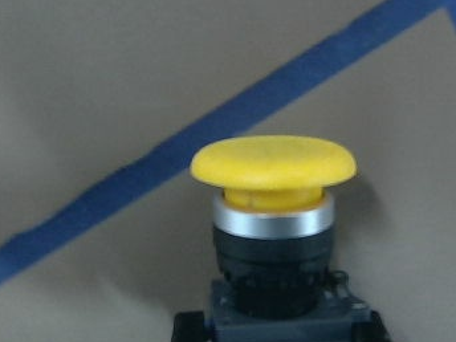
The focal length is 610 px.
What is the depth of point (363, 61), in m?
0.170
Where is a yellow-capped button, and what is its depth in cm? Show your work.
Position in the image: (267, 172)
Opposite edges: (192, 173), (353, 173)
Apparent size = 353 − 192 = 161 px
Real size ≈ 3.9 cm
Depth = focal length × real size ÷ apparent size = 610 × 3.9 ÷ 161 = 14.8 cm
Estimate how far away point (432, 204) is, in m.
0.176
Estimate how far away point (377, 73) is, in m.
0.171
